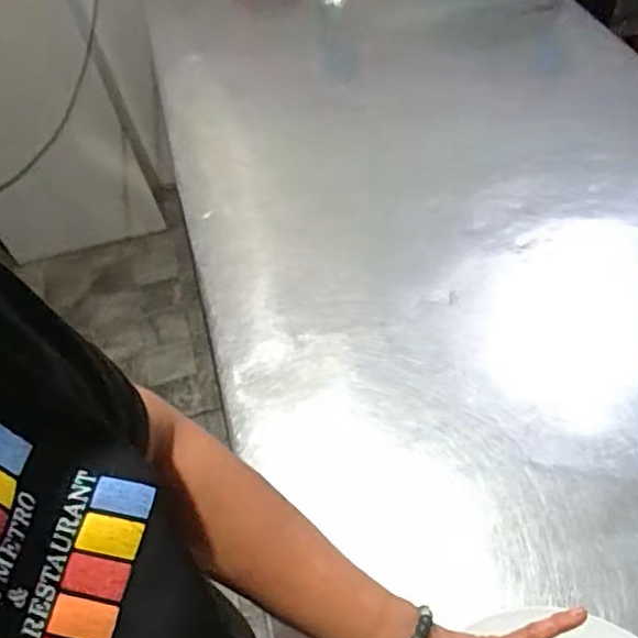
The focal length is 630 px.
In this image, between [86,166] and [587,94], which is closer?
[587,94]

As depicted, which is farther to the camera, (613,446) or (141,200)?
(141,200)

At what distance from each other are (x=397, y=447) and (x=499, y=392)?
126mm

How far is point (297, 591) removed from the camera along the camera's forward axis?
1.287 feet

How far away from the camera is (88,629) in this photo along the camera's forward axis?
20.2 cm

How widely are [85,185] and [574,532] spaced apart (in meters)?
1.857

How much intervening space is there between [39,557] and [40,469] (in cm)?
2.9

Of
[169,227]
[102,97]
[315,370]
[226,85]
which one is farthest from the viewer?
[169,227]

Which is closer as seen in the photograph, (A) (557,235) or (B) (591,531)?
(B) (591,531)

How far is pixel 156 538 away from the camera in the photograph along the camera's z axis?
22.7 centimetres

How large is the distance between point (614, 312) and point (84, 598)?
25.63 inches

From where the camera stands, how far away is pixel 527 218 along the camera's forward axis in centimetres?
82.5

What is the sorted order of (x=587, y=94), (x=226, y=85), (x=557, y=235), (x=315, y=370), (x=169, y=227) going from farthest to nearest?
(x=169, y=227) → (x=226, y=85) → (x=587, y=94) → (x=557, y=235) → (x=315, y=370)

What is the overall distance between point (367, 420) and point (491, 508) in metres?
0.154

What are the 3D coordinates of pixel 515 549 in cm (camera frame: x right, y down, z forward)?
(18.2, 21.2, 54.3)

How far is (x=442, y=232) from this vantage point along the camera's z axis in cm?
82.2

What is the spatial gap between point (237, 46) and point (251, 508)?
1185 mm

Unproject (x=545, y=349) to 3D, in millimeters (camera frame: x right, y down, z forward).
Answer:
(255, 35, 674)

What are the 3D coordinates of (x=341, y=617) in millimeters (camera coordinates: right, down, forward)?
(17, 193, 393)

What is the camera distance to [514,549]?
54.3 cm

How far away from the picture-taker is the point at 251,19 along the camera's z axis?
1408 mm

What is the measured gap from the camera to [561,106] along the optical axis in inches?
41.98

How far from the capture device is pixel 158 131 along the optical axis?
6.403ft
